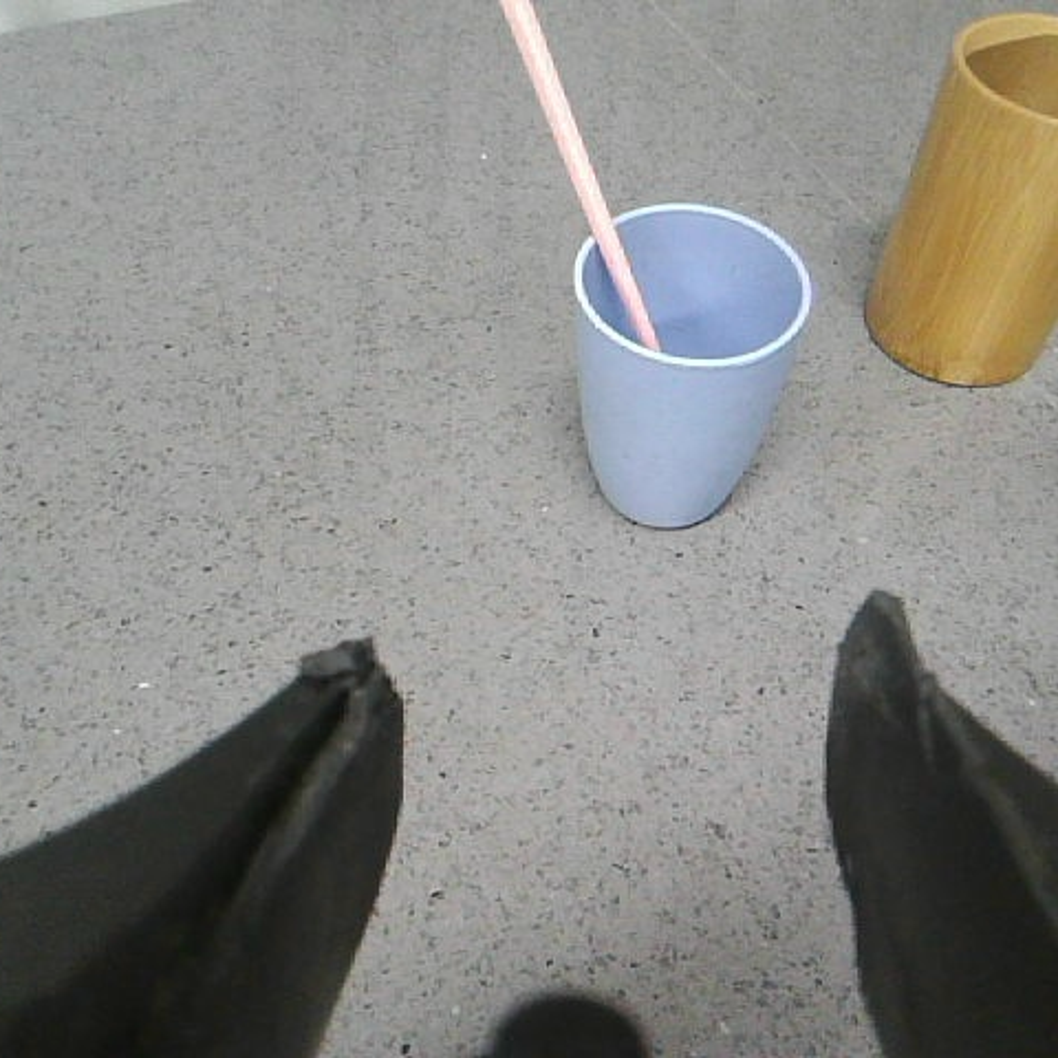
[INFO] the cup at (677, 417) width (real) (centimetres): 7.0
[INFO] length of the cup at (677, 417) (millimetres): 117
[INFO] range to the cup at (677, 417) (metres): 0.352
